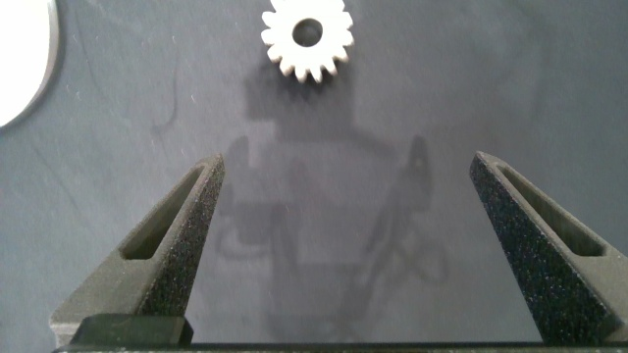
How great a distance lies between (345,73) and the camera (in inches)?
6.95

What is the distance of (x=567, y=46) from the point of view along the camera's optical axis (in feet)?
0.578

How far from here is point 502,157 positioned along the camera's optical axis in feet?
0.636

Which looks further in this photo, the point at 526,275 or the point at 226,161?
the point at 226,161

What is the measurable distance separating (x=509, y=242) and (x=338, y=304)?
0.147m

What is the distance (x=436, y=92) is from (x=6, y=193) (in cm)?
26.0

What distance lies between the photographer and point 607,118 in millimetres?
189

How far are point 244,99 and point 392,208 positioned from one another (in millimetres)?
111

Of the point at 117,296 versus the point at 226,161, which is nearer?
the point at 117,296

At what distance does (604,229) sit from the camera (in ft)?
0.694

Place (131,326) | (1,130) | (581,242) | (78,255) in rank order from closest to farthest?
(131,326), (581,242), (1,130), (78,255)

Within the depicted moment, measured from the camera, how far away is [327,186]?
19.6 centimetres

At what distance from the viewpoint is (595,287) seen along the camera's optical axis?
2.67 inches

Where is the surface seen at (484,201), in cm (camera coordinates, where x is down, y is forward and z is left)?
(0.9, 11.6, -6.1)

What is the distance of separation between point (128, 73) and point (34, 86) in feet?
0.153

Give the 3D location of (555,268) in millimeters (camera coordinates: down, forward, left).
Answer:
(23, 78, -59)

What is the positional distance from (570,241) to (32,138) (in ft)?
0.830

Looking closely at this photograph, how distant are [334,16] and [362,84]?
0.142 feet

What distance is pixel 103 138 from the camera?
182 mm

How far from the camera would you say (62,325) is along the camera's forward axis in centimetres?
6.1

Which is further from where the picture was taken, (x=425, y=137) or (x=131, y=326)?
(x=425, y=137)

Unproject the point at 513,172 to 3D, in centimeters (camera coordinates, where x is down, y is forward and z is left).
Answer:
(-0.2, 10.8, -6.7)

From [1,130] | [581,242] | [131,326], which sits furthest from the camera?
[1,130]
